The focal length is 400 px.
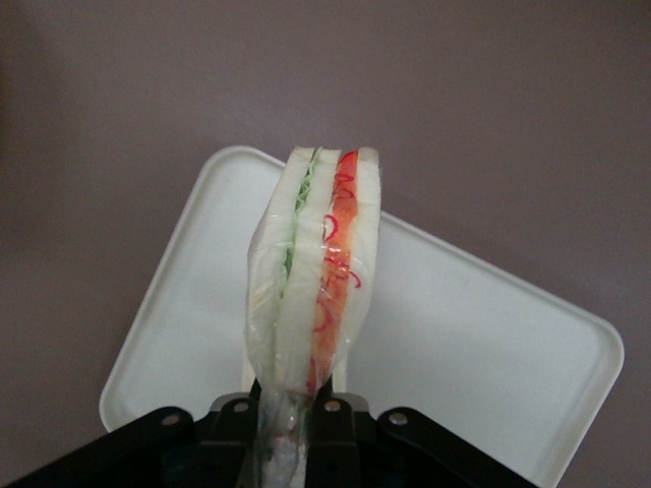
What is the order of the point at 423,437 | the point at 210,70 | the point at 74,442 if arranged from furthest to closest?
the point at 74,442 > the point at 210,70 > the point at 423,437

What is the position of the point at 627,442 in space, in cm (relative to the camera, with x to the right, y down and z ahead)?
(25.4, 16.4, 33.4)

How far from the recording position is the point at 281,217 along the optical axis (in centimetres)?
14.2

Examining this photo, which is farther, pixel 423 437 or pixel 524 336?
pixel 524 336

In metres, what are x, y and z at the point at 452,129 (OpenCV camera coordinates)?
(0.099, -0.095, 0.313)

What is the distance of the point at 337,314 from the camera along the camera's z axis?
129 mm

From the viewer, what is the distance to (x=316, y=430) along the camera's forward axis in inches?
4.11

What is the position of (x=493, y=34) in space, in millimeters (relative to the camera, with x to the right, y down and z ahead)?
(130, -169, 308)

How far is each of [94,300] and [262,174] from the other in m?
0.174

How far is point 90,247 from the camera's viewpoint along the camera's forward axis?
0.320m

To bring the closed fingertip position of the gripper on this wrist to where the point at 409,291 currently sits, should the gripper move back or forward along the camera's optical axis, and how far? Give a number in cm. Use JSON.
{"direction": "forward", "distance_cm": 15.7}

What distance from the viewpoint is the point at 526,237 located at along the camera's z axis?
32.0 centimetres

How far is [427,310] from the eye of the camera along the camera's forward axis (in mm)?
322

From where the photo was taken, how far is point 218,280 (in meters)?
0.320

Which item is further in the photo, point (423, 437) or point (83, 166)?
point (83, 166)

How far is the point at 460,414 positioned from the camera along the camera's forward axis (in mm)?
330

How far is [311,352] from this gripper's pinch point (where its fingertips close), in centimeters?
4.0

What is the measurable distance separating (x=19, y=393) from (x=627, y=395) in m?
0.510

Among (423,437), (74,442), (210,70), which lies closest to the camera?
(423,437)

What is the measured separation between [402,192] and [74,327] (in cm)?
29.2

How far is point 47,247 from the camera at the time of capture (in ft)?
1.048

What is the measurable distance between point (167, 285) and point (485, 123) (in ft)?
0.943

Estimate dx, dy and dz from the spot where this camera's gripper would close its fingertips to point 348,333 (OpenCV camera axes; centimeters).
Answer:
(1.9, -2.4, -3.3)

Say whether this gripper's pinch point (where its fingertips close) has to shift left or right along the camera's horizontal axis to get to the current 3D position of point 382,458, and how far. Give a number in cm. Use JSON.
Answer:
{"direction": "right", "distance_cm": 2.7}

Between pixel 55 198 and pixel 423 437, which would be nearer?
pixel 423 437

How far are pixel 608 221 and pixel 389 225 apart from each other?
0.589 ft

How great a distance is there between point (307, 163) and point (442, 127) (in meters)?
0.192
